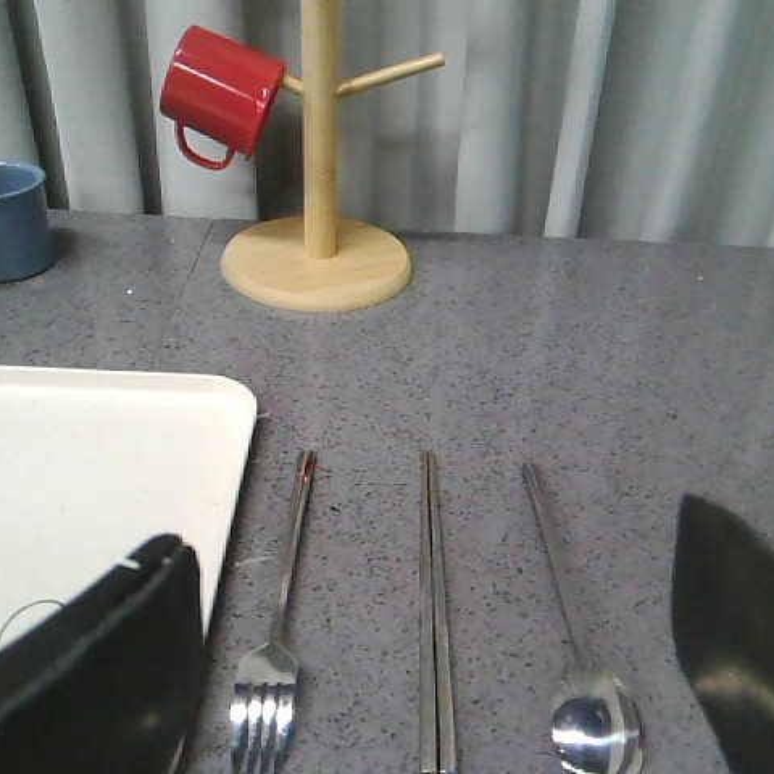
If I put my fingers on the right side of the fork at (262, 710), from the camera's view, are they between the fork at (262, 710) and the spoon at (595, 724)? Yes.
If the fork at (262, 710) were moved to the other side of the spoon at (595, 724), which way would it travel in the picture, right or left? Right.
